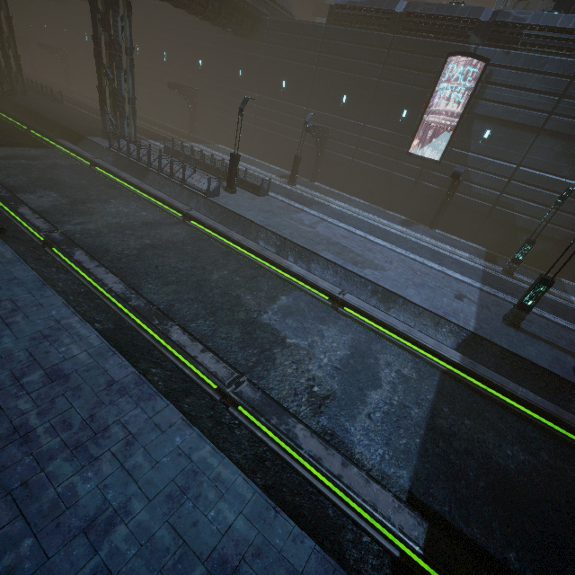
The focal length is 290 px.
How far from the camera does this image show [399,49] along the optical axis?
21688 millimetres

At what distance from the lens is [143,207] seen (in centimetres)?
1705

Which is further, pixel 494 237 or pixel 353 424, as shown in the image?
pixel 494 237

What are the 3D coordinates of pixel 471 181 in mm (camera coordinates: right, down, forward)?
(13960, -8089, 21844)

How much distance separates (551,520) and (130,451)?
32.7 feet

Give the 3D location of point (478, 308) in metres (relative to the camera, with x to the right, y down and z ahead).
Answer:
(9.00, 1.00, 13.55)

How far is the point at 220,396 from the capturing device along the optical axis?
763 centimetres

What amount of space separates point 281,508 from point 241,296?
25.2ft

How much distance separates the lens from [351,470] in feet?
20.6

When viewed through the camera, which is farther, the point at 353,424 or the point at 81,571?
the point at 353,424

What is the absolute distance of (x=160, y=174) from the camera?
19.4m

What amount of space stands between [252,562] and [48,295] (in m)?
8.16

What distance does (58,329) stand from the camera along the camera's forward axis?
7.16 meters

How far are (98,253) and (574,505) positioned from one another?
17.7 meters

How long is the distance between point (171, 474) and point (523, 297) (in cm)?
1434

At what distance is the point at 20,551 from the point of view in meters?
3.97

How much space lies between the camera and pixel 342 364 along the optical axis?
998 cm

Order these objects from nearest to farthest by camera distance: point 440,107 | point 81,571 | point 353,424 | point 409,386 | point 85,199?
point 81,571
point 353,424
point 409,386
point 85,199
point 440,107

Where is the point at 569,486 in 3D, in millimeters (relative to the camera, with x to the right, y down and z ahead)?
(7868, 5559, 8031)

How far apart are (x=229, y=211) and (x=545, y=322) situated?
17422 millimetres

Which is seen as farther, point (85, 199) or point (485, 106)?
point (485, 106)

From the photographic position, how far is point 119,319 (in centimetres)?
924

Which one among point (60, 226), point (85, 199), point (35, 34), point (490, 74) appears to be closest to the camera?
point (60, 226)
